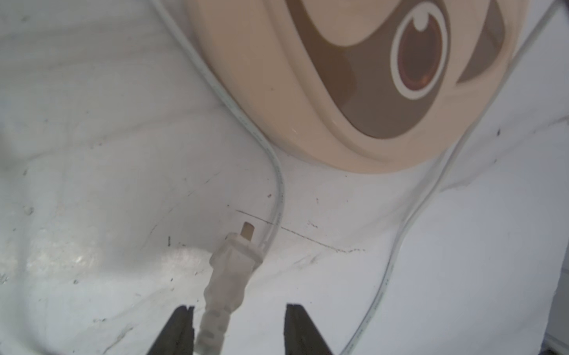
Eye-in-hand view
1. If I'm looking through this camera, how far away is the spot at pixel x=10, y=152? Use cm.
9.0 centimeters
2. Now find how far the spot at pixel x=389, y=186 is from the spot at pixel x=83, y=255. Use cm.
17.9 centimeters
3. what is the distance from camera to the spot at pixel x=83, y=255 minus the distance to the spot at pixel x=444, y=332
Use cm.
-12.9 centimeters
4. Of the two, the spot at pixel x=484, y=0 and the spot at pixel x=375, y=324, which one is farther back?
the spot at pixel x=375, y=324
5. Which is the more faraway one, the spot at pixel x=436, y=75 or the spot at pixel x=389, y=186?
the spot at pixel x=389, y=186
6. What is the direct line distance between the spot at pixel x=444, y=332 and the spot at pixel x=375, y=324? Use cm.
7.5 centimeters
